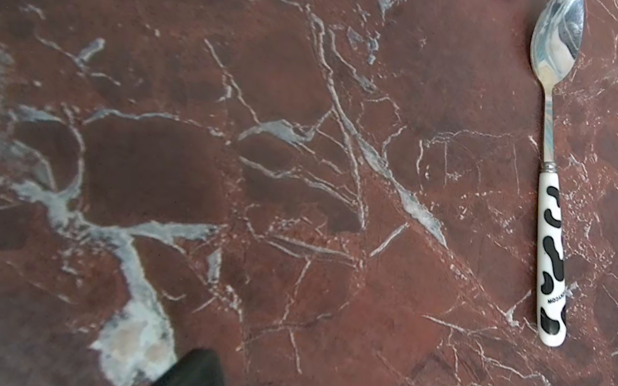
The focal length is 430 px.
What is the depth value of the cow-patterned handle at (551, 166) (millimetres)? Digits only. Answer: 209
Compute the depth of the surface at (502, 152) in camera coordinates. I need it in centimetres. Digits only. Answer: 20.7
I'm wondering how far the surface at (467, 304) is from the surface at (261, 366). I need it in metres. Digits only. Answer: 0.094
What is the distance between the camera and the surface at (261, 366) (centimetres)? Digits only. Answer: 17.9
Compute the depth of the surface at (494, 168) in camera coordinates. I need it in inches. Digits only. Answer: 8.1
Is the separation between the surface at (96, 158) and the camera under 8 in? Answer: Yes
